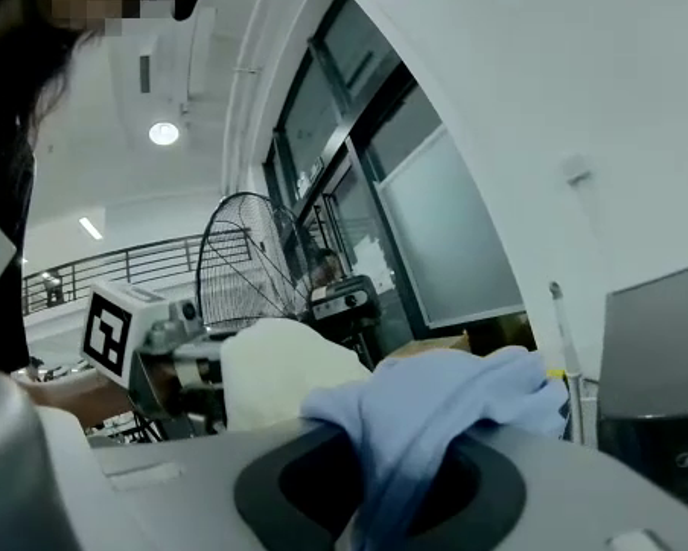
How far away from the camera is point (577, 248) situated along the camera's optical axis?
54.7 centimetres

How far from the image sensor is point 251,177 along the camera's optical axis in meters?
4.40

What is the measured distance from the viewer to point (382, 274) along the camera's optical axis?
201.4 centimetres

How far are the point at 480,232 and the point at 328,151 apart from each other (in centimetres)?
174.3

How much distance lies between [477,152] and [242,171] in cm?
511.1

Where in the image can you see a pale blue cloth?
(439, 394)

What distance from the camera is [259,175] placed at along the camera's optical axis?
14.609 feet

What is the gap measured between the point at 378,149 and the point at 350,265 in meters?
1.17

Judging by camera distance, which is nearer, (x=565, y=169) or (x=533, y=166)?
(x=565, y=169)

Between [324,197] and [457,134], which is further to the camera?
[324,197]

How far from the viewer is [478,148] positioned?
801 millimetres

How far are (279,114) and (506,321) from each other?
4367 mm

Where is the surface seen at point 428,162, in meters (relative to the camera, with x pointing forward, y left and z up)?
(1.407, -0.543, 0.779)

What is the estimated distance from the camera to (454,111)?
0.85 metres

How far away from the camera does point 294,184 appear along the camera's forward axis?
11.494 feet

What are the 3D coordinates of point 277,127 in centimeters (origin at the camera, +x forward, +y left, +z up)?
(373.4, 123.1, 258.0)

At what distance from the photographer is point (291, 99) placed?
127.69 inches

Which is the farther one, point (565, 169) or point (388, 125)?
point (388, 125)
